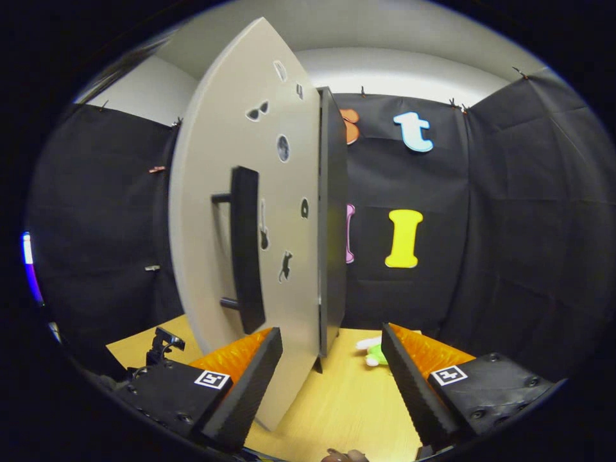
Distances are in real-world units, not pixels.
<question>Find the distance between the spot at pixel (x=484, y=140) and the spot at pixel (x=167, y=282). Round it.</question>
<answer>~171 centimetres</answer>
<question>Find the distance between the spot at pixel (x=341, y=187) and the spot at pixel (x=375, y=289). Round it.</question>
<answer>~55 centimetres</answer>
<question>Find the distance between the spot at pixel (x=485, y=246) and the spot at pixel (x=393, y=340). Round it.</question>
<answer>~82 centimetres</answer>
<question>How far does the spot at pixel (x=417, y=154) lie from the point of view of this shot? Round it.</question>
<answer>~75 centimetres</answer>
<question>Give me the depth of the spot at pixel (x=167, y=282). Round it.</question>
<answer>~86 centimetres</answer>
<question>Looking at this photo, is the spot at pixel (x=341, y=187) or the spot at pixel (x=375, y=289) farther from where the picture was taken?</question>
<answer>the spot at pixel (x=375, y=289)</answer>
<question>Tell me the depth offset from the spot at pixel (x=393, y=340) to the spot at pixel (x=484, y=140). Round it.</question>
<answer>~46 centimetres</answer>
